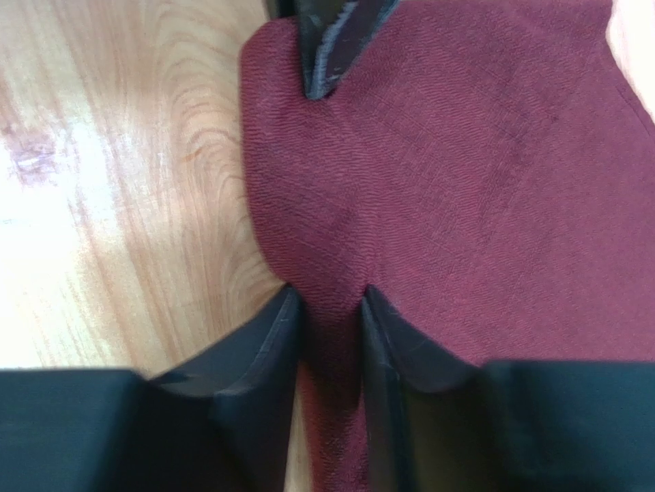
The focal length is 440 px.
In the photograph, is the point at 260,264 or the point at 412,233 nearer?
the point at 260,264

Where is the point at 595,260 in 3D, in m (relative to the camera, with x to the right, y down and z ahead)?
(0.140, 0.008, 0.227)

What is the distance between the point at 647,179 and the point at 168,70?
0.834ft

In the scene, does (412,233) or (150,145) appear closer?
(150,145)

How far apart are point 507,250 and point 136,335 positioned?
154 mm

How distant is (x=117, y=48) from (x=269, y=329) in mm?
94

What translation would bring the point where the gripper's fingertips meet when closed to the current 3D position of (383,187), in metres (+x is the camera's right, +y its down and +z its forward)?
(0.021, -0.038, 0.014)

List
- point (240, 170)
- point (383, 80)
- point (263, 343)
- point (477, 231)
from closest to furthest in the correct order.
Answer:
point (263, 343)
point (240, 170)
point (383, 80)
point (477, 231)

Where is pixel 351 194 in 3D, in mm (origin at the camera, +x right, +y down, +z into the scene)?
(8, -17, 148)

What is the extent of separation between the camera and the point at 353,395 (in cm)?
14.9

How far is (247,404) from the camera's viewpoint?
0.207 ft

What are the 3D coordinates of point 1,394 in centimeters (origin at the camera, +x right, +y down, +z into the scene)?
(-2.5, 1.1, 3.3)

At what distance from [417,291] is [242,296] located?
69 millimetres

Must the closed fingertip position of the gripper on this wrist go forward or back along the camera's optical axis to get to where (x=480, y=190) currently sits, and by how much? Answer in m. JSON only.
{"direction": "forward", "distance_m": 0.039}

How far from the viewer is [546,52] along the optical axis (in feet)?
0.666

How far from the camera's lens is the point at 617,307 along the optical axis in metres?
0.236

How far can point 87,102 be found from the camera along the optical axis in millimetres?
124

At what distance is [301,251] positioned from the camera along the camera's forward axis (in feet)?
0.458

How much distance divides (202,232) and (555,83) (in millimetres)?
178

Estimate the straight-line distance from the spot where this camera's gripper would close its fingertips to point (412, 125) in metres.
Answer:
0.075

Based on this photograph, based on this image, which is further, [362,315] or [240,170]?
[240,170]

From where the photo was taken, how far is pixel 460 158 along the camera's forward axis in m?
0.183

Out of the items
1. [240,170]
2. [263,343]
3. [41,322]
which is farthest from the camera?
[240,170]

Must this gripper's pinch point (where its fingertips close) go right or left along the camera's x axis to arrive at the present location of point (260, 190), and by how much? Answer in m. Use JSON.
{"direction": "left", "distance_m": 0.021}

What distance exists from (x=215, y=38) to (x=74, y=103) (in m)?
0.047

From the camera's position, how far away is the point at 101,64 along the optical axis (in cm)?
12.6

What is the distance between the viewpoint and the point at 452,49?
0.178 m
